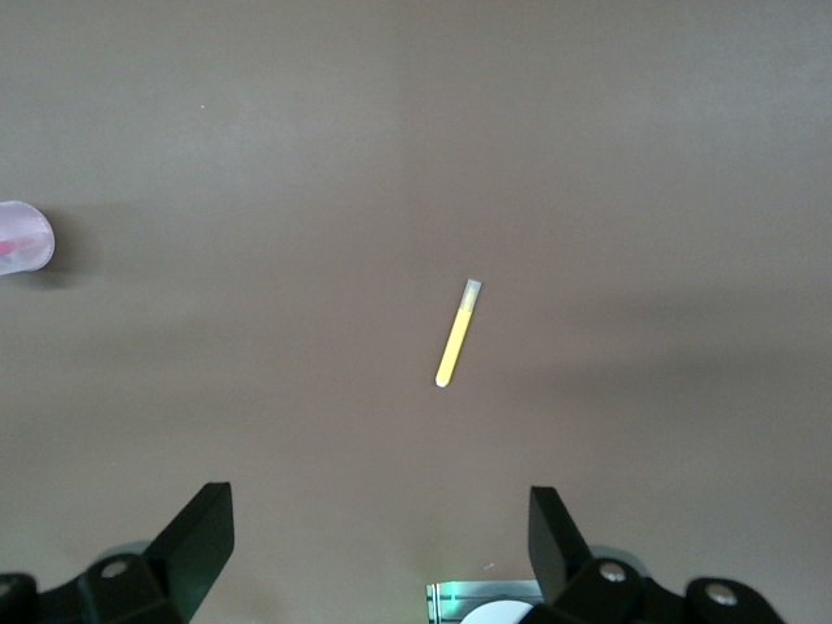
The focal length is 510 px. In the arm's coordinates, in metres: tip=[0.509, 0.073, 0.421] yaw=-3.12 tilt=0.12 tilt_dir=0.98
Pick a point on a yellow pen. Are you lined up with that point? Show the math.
Yellow pen: pixel (472, 289)
Where the gripper would land: (432, 286)
Gap right in the image: about 0.046 m
Gap up in the image: about -0.004 m
Image right, in the arm's axes = (cos(yaw), sin(yaw)) = (cos(-3.12), sin(-3.12)) = (-1.000, -0.022)
Image up, in the arm's axes = (-sin(yaw), cos(yaw)) = (0.022, -1.000)
Move = gap right * image right + gap up * image up = 0.046 * (-1.000, -0.022) + (-0.004) * (0.022, -1.000) = (-0.046, 0.003) m
Goal = tip + move = (0.509, 0.073) + (-0.046, 0.003) = (0.463, 0.076) m
Length of the move = sqrt((-0.046)^2 + 0.003^2) = 0.046 m
Lined up (within 0.02 m)? 0.046 >= 0.02, so no
